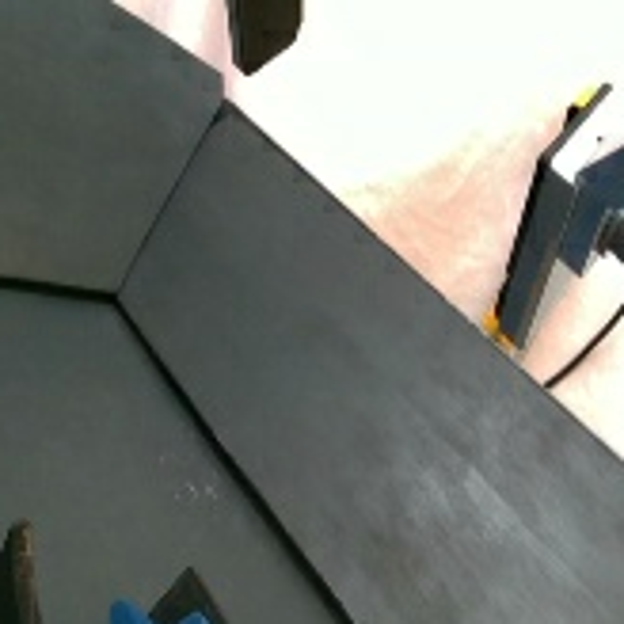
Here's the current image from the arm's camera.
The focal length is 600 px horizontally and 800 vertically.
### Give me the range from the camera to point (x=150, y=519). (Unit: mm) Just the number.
358

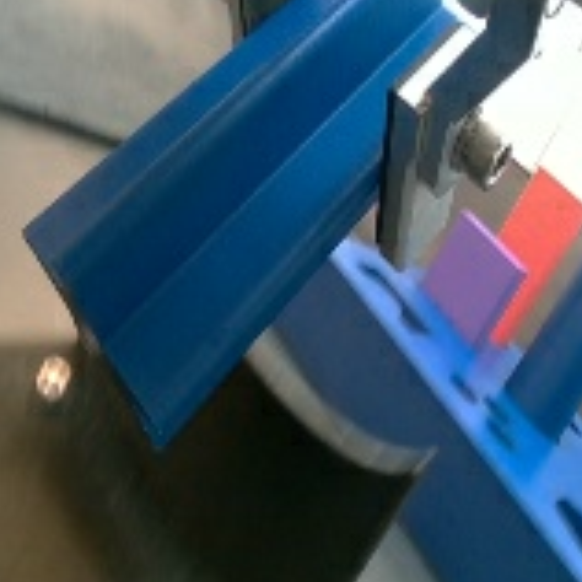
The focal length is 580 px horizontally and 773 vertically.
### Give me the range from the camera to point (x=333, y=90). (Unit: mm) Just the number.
128

